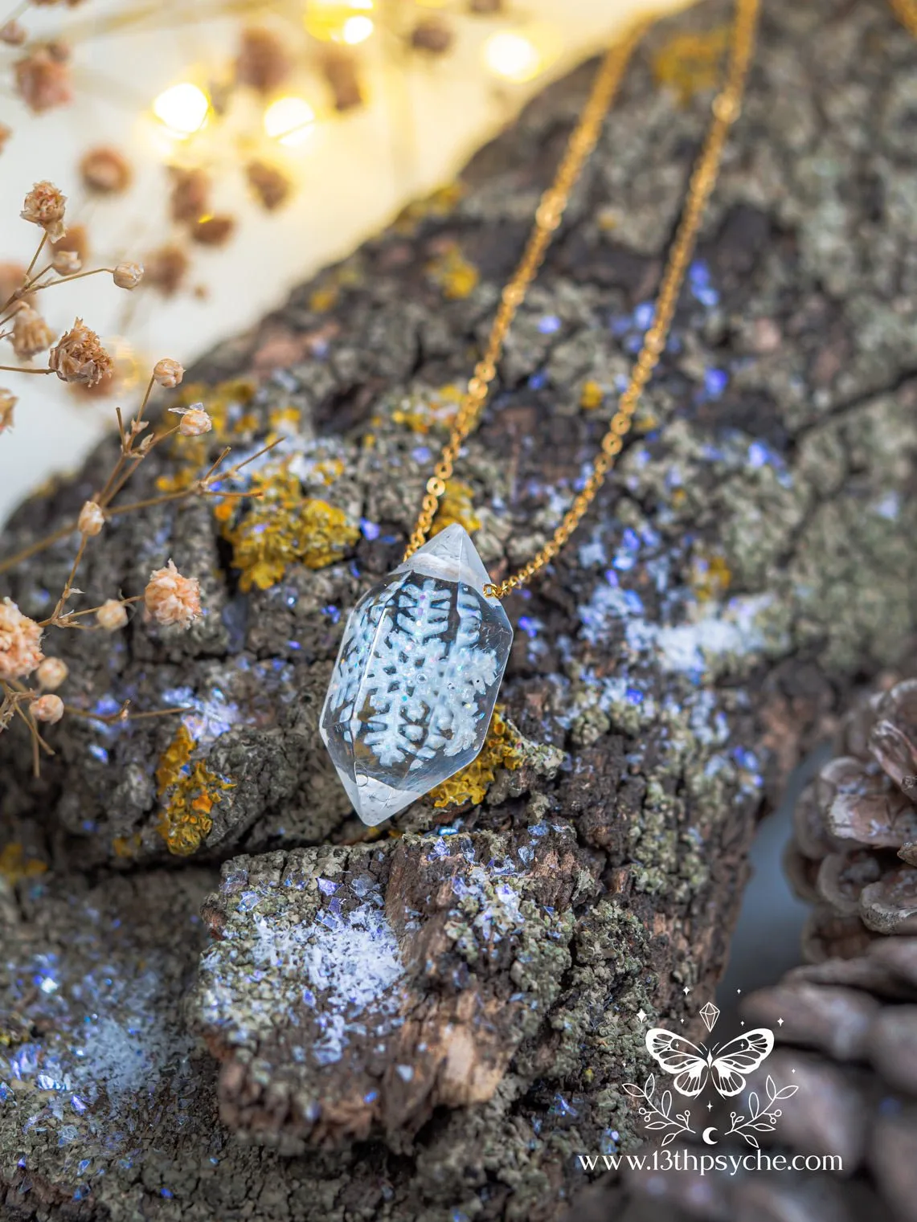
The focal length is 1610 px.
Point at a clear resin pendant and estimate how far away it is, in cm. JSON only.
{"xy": [415, 677], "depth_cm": 15.1}
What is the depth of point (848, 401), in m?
0.193
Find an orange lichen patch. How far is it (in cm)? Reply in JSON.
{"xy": [285, 532], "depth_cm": 16.6}
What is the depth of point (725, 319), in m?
0.193
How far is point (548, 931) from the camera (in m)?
0.148
